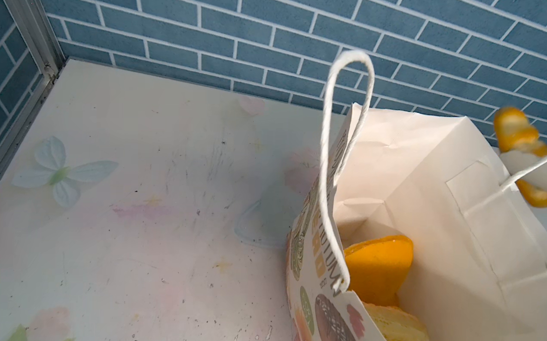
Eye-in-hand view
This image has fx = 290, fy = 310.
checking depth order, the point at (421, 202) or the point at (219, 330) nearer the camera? The point at (421, 202)
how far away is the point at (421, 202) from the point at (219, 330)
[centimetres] 28.2 cm
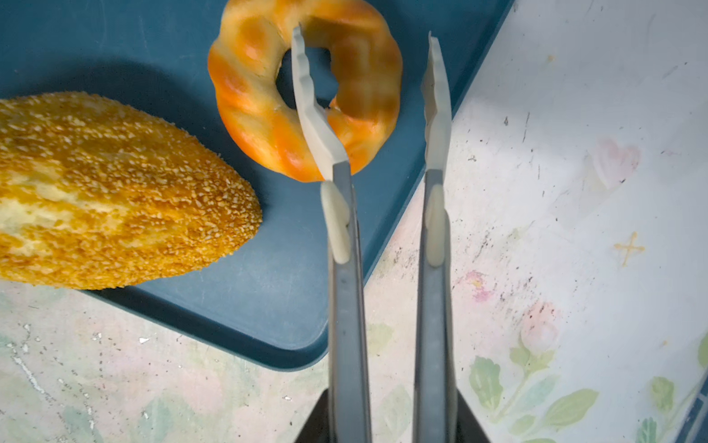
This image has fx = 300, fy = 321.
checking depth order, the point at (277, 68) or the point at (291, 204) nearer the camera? The point at (277, 68)
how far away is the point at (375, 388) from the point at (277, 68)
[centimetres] 22.6 cm
